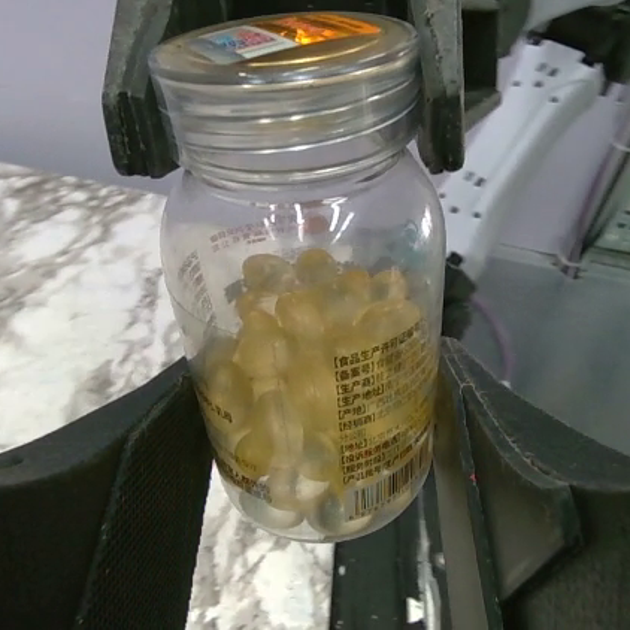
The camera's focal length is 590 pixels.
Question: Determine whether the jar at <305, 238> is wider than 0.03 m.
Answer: Yes

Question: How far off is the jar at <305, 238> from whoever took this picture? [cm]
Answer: 8.8 cm

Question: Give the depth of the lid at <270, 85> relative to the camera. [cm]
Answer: 7.7 cm

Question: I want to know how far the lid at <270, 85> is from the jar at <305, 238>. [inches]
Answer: 0.9 in

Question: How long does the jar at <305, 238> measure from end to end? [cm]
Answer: 9.6 cm

